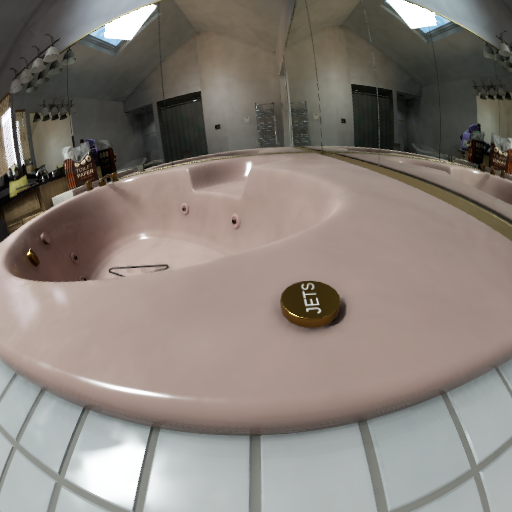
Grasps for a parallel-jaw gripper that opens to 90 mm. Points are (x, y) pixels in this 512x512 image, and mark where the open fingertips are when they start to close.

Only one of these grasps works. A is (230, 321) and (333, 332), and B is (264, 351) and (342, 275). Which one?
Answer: B

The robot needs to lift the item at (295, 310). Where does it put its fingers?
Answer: [[262, 303], [356, 308]]

